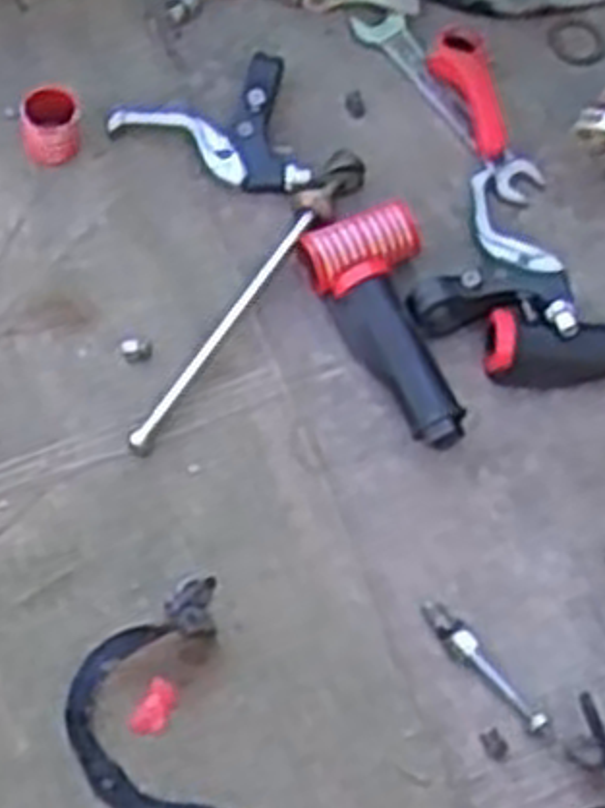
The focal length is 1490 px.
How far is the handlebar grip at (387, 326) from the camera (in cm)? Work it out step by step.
Edges: (357, 213), (436, 450)
True size ≈ 13.3 cm
Apparent size = √((436 - 357)² + (450 - 213)²) = 250 px
Distance from the camera = focal length × true size / apparent size = 1490 × 13.3 / 250 = 79.3 cm
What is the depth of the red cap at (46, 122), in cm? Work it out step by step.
Edges: (50, 85), (50, 168)
True size ≈ 4.7 cm
Apparent size = 168 - 85 = 83 px
Distance from the camera = focal length × true size / apparent size = 1490 × 4.7 / 83 = 84.4 cm
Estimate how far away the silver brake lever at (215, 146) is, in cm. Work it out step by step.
Edges: (107, 117), (312, 187)
True size ≈ 12.3 cm
Apparent size = √((312 - 107)² + (187 - 117)²) = 217 px
Distance from the camera = focal length × true size / apparent size = 1490 × 12.3 / 217 = 84.5 cm
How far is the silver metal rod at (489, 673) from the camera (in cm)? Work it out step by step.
Edges: (426, 604), (543, 738)
True size ≈ 8.7 cm
Apparent size = √((543 - 426)² + (738 - 604)²) = 178 px
Distance from the camera = focal length × true size / apparent size = 1490 × 8.7 / 178 = 72.8 cm
